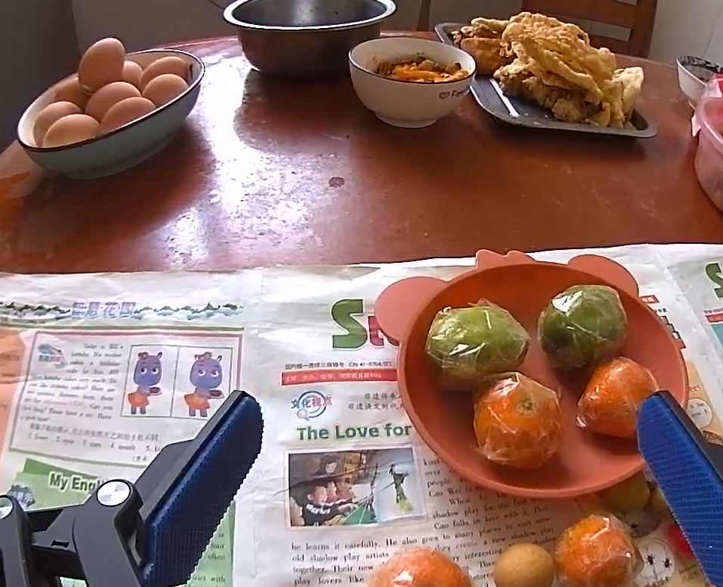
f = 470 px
**What distance separates point [181, 76] from the camera, in centimeters?**
38.1 cm

**depth of point [363, 113] relative to point [330, 354], how much more
(Unit: centimeters)**
17.4 cm

**Need depth of point [380, 117] from the camera. (Unit: centimeters)**
40.6 cm

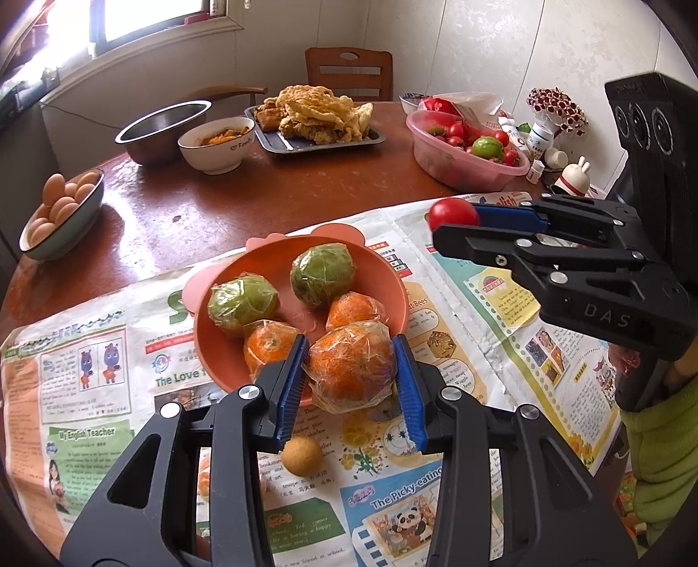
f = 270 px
**What distance separates point [291, 473] from the camera, in centimeters?**
12.4 cm

**depth of point [299, 113] relative to point [204, 403], how much more
(Unit: centimeters)**
22.4 cm

**Need depth of point [355, 430] from the camera. (Unit: centimeters)**
15.9 cm

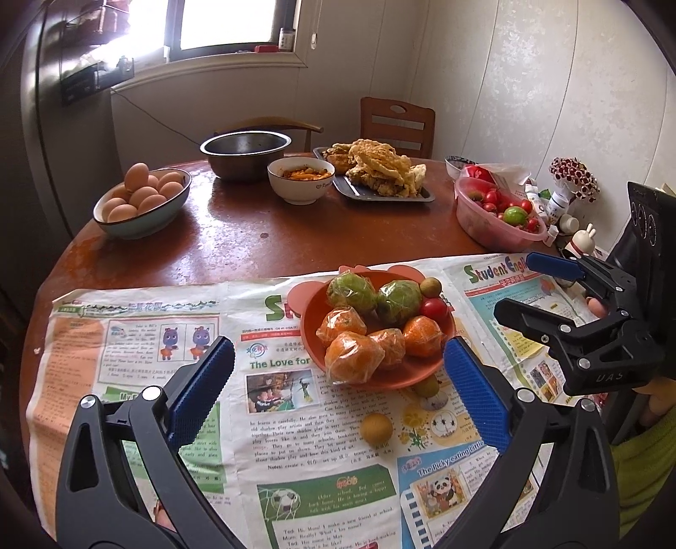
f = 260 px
**What distance separates point [225, 294] from the camera, in centimeters?**
26.2 cm

**depth of point [426, 74] relative to point [421, 335], how much more
(Unit: centimeters)**
81.7 cm

**Need depth of point [504, 147] from the camera. (Unit: centimeters)**
81.5 cm

